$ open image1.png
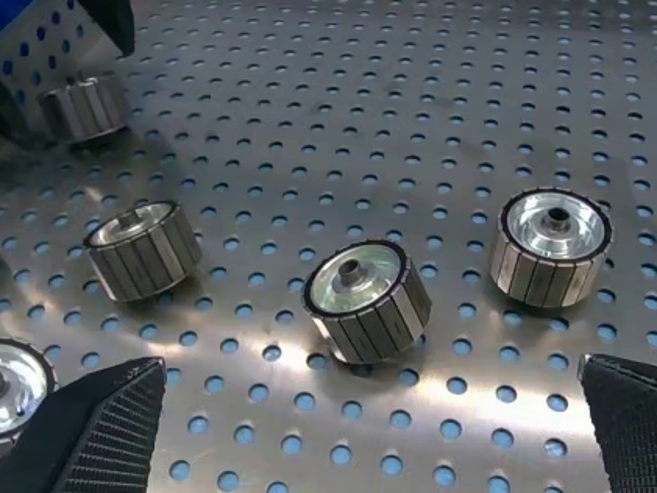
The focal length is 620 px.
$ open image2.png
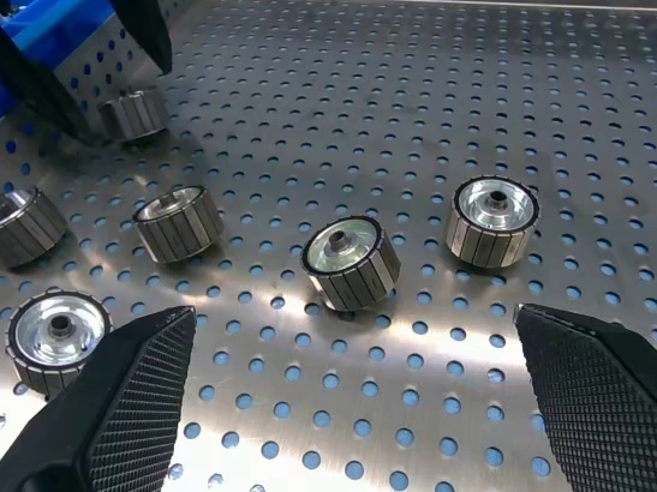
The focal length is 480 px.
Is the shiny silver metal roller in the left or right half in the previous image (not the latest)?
Left
